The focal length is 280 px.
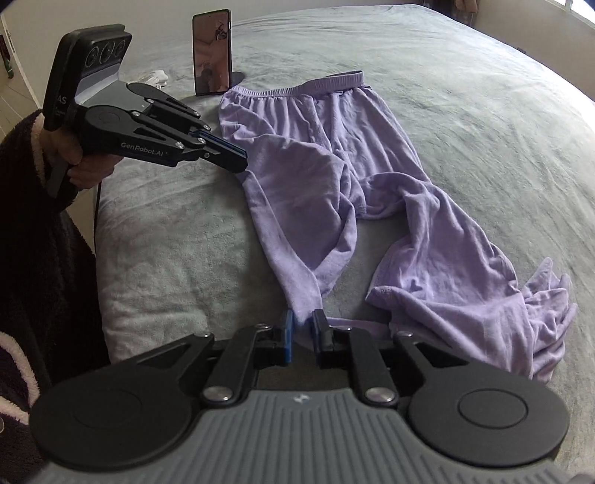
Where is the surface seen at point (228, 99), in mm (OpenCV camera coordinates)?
(-109, -226, 372)

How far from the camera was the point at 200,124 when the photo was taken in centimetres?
22.3

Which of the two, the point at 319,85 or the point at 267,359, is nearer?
the point at 267,359

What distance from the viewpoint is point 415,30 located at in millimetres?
708

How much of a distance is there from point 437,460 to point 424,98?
476 mm

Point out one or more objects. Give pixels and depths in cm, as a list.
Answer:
- phone (211,51): 38.3 cm
- elastic waistband (316,84): 36.0 cm

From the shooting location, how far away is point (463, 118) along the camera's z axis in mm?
339

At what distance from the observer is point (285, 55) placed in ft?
1.701

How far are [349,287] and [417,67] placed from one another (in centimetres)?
53.3

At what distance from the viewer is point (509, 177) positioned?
0.875ft

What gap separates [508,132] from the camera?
32.1 centimetres

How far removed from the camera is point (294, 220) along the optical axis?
23.3 cm

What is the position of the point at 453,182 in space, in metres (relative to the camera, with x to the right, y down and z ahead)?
(0.168, -0.070, 0.263)

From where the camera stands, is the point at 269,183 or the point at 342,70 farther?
the point at 342,70

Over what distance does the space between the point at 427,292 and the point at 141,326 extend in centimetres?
22.9

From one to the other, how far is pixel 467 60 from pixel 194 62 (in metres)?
0.698

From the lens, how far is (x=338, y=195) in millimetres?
219
